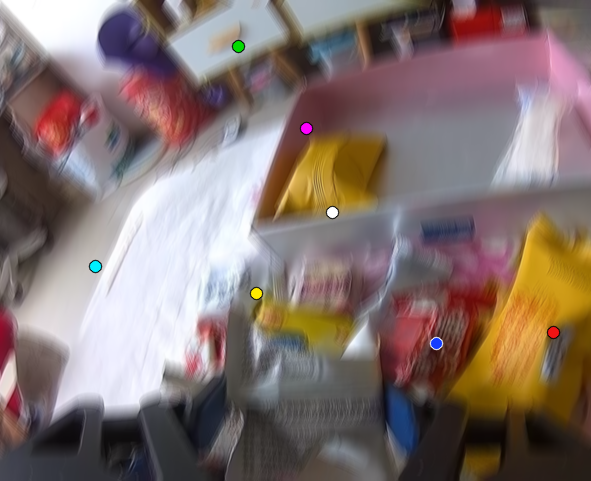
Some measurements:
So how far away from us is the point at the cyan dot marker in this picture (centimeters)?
The point at the cyan dot marker appears at a camera distance of 124.2 cm.
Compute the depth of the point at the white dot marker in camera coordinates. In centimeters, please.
The point at the white dot marker lies at roughly 22.0 cm from the camera.
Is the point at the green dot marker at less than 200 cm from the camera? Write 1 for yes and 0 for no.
1
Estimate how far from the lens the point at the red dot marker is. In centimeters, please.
The camera sees the point at the red dot marker at a depth of 11.4 cm.
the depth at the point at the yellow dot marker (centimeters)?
In this image, the depth of the point at the yellow dot marker is roughly 27.0 cm.
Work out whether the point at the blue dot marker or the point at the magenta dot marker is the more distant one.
Between the point at the magenta dot marker and the point at the blue dot marker, the one that lies farther from the camera is the point at the magenta dot marker.
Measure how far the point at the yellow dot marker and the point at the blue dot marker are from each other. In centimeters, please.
The point at the yellow dot marker and the point at the blue dot marker sit about 14.6 cm from each other.
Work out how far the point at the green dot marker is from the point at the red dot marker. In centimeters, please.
The 3D distance between the point at the green dot marker and the point at the red dot marker comes to 114.4 cm.
